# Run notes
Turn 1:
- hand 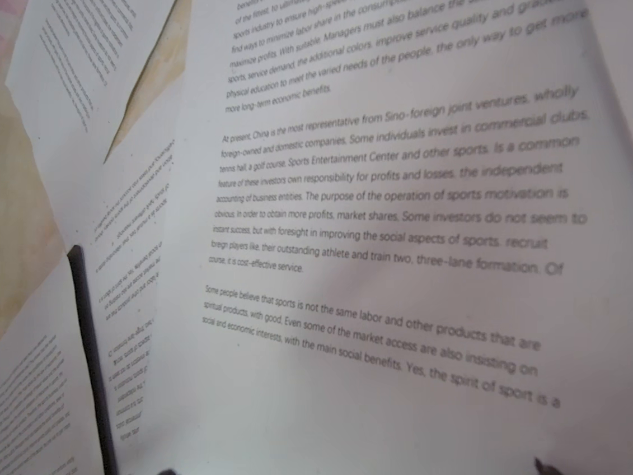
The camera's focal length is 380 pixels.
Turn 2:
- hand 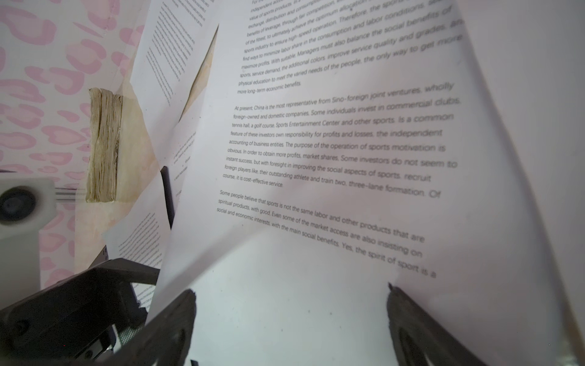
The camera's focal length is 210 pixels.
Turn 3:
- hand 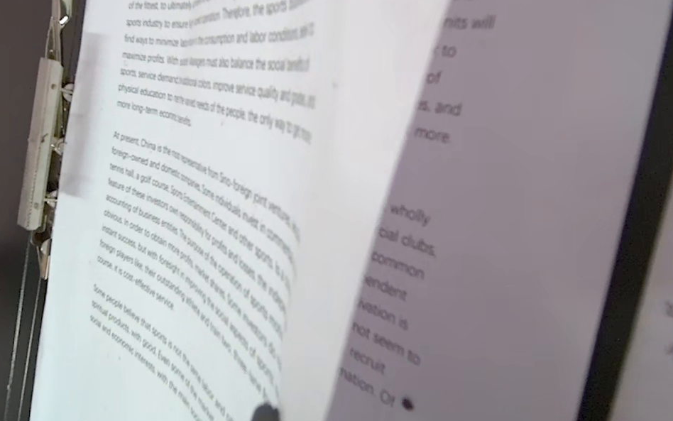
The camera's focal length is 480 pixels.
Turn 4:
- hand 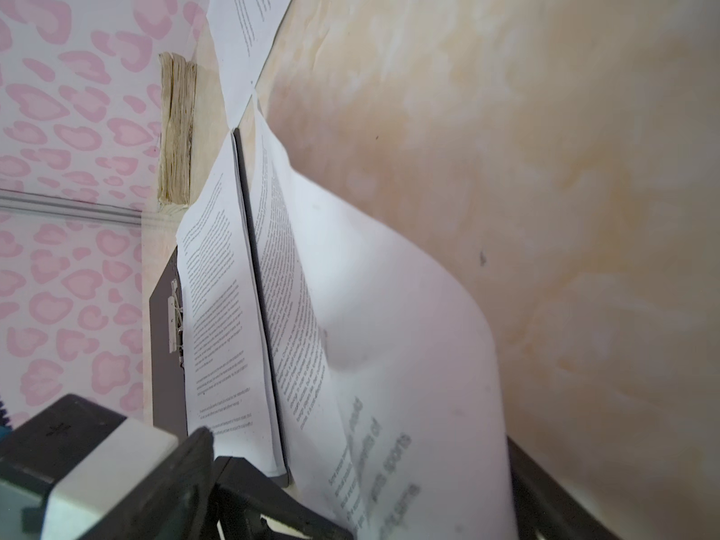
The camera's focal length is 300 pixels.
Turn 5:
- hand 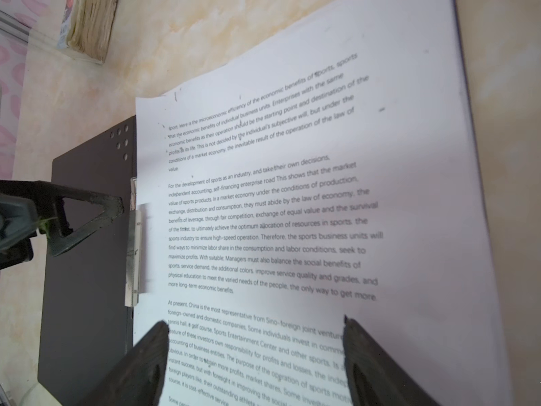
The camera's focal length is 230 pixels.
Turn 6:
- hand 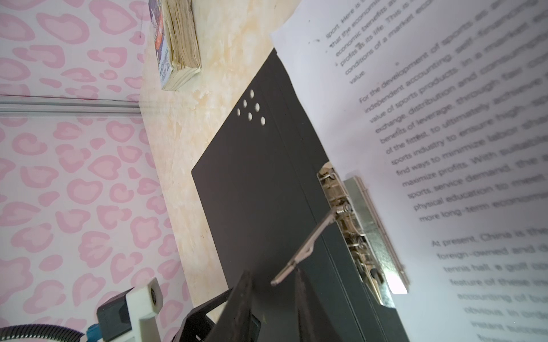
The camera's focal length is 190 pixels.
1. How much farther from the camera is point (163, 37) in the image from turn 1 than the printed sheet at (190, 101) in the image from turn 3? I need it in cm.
7.0 cm
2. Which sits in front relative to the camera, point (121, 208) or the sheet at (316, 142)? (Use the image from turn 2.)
the sheet at (316, 142)
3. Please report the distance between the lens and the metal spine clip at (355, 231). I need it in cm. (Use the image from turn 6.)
13.7 cm
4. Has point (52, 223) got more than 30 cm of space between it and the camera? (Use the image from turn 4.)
yep
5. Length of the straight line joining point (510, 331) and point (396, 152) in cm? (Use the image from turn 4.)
9.3 cm
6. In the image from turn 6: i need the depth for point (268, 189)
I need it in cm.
20.2 cm
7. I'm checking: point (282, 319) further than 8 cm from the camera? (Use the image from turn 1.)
yep
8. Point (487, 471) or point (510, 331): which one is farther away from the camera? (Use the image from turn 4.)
point (510, 331)
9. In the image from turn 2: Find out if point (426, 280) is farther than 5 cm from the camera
yep
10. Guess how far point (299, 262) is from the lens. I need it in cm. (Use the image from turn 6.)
18.4 cm
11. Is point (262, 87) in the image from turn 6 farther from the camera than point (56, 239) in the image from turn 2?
nope
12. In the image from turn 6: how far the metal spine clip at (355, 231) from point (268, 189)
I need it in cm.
9.4 cm
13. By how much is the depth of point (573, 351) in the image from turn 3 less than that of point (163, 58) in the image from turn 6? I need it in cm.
19.3 cm
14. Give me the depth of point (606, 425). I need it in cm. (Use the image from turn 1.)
7.9 cm
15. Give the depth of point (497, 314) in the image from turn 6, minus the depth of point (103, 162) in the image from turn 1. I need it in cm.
-16.9 cm
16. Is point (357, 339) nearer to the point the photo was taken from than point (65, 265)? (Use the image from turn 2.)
yep
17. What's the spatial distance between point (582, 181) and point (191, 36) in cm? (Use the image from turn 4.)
58.4 cm
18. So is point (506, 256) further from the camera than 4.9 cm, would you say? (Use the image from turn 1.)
yep
